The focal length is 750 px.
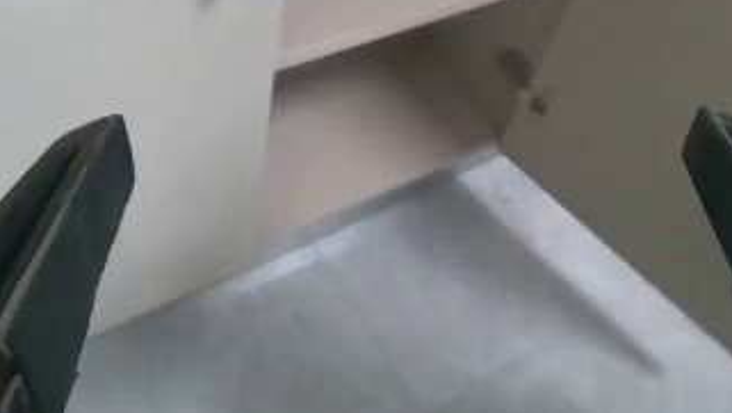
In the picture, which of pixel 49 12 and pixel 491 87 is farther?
pixel 491 87

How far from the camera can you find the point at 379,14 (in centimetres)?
64.9

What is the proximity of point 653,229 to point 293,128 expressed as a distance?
438mm

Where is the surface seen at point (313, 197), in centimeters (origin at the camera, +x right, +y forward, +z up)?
(-6.1, 86.8, 1.2)

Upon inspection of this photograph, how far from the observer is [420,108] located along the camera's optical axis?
0.979 metres

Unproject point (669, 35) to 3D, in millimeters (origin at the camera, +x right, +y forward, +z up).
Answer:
(298, 724, 169)

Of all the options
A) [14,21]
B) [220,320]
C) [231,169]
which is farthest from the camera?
[220,320]

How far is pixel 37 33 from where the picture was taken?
0.416 m

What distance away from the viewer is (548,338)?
97.4cm

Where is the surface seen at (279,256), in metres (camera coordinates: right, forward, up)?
(-0.109, 0.941, -0.062)

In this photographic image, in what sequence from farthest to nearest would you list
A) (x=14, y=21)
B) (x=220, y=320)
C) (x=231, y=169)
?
(x=220, y=320) > (x=231, y=169) > (x=14, y=21)

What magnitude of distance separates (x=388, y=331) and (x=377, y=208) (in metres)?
0.166

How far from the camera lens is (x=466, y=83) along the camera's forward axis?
0.999m

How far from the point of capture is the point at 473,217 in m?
1.027

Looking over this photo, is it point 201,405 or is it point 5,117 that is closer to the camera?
point 5,117

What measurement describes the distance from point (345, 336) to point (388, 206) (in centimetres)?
18.8

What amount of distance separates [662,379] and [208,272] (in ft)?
2.005

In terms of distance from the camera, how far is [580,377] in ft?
3.151

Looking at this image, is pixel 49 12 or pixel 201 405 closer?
pixel 49 12

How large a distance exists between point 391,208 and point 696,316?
1.290 feet

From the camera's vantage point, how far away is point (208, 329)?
0.887 m

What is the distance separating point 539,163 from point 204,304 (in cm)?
45.1

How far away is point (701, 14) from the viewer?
2.253 feet
